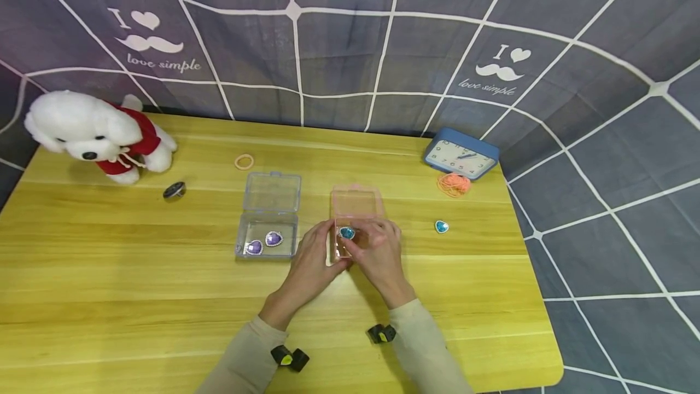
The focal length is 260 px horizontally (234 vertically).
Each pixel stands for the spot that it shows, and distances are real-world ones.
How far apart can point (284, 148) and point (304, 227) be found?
21.1 centimetres

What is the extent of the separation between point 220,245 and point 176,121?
332 millimetres

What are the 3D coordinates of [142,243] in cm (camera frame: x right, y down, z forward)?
(-36.3, 8.7, 44.8)

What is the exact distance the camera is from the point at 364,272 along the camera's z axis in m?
0.429

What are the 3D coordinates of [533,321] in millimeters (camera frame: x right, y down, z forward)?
(356, 273, 522)

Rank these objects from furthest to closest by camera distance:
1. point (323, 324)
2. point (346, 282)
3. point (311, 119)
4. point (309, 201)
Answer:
point (311, 119) > point (309, 201) > point (346, 282) > point (323, 324)

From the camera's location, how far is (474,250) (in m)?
0.573

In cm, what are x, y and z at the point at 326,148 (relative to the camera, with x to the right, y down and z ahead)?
(-6.7, -12.9, 61.8)

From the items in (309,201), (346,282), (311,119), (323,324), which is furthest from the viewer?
(311,119)

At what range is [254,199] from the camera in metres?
0.541

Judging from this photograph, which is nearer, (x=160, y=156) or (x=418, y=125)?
(x=160, y=156)

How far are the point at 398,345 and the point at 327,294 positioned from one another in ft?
0.496

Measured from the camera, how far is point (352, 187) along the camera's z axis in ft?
1.868

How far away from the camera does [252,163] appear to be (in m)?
0.555

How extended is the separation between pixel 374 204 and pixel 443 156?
215 millimetres

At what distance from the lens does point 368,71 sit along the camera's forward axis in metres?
0.514

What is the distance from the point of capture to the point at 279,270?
1.532 ft

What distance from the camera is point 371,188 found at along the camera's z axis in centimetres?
57.4

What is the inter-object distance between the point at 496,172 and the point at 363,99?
0.400m

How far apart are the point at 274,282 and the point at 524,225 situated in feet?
1.990

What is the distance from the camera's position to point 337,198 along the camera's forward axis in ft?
1.827

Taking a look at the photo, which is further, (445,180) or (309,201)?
(445,180)

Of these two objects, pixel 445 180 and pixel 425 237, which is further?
pixel 445 180
